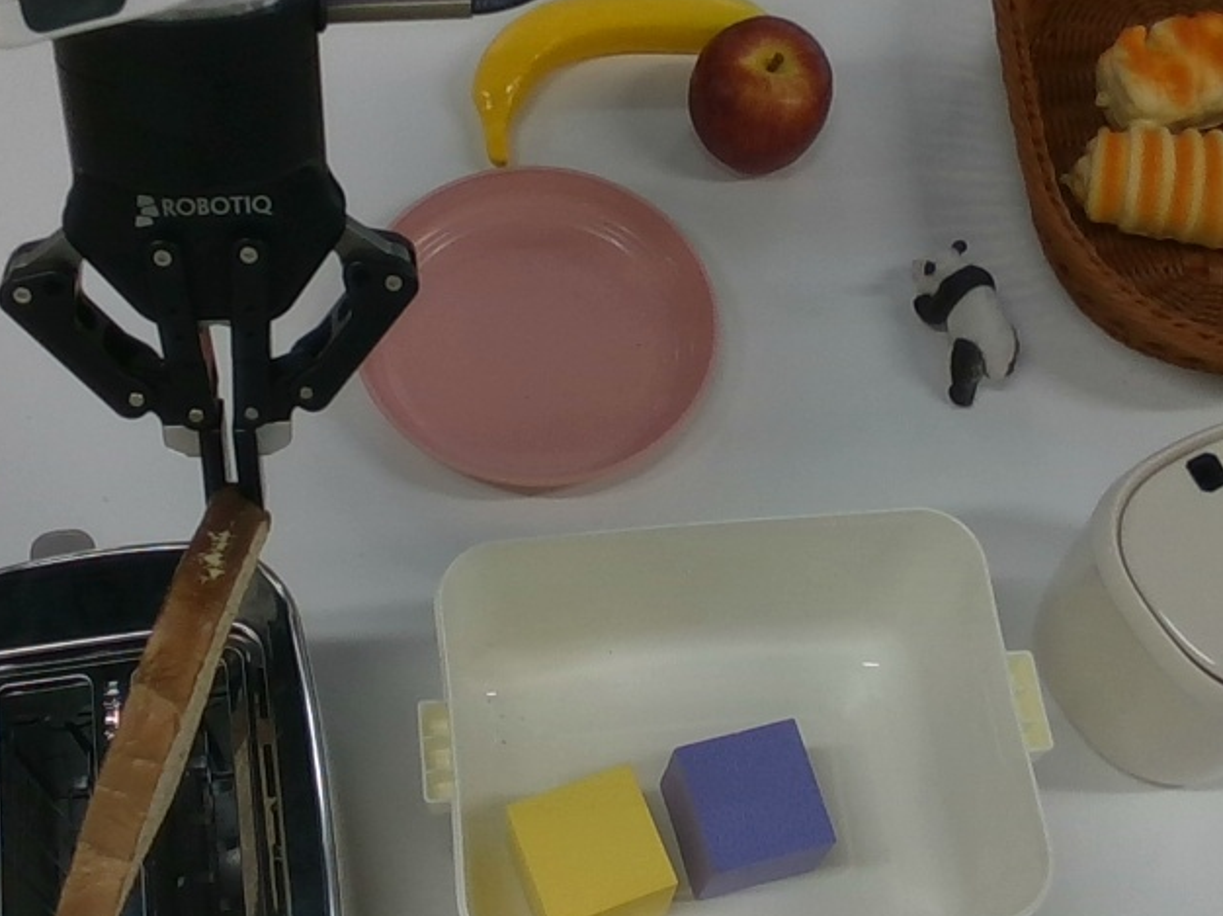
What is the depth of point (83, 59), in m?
0.472
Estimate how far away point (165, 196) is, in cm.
48.6
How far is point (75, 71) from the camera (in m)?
0.477
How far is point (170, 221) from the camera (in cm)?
51.7
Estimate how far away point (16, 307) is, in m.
0.526
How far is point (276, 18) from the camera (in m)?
0.479
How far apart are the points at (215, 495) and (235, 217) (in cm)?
9.9
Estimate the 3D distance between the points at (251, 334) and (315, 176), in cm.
5.3
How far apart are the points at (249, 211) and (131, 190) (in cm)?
4.1
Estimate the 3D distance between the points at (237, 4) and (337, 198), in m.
0.071
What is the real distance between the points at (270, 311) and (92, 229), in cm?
5.7
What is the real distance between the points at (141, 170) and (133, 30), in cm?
3.8
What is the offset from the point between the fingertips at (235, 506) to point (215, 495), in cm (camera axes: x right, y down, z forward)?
-0.4, -0.4, -1.6
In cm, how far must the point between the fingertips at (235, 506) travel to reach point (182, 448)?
3.2
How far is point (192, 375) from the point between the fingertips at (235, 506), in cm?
5.9
